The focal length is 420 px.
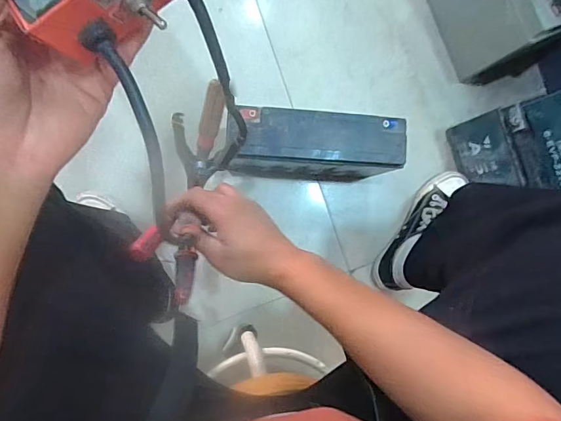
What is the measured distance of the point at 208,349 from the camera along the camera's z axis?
0.728 m

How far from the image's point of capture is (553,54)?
2.518 ft

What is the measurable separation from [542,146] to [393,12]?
363mm

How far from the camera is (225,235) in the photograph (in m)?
0.400

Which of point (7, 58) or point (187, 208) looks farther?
point (187, 208)

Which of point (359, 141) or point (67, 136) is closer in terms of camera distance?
point (67, 136)

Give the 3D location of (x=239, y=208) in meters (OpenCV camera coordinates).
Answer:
(-0.041, -0.002, 0.420)

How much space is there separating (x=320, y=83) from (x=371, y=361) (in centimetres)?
55.6

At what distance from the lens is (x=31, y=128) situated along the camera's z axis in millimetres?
249

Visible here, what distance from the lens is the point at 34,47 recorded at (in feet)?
0.854

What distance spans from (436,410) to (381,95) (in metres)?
0.612

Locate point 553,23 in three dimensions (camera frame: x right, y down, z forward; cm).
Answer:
(39.4, -26.9, 60.2)

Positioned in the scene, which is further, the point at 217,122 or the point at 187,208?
the point at 217,122

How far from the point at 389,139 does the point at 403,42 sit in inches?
11.23

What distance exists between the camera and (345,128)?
23.69 inches

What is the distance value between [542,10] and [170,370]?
0.682m

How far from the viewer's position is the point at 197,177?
19.83 inches

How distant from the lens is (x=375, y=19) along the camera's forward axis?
0.776 metres

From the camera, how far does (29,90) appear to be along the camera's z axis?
0.839 ft

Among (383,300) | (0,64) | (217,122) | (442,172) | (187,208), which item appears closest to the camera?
(0,64)

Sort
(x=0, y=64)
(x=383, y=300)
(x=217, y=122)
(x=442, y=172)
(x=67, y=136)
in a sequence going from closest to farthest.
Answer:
(x=0, y=64), (x=67, y=136), (x=383, y=300), (x=217, y=122), (x=442, y=172)

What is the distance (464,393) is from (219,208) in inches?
10.02

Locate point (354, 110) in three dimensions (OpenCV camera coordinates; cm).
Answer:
(13.8, -18.7, 78.2)
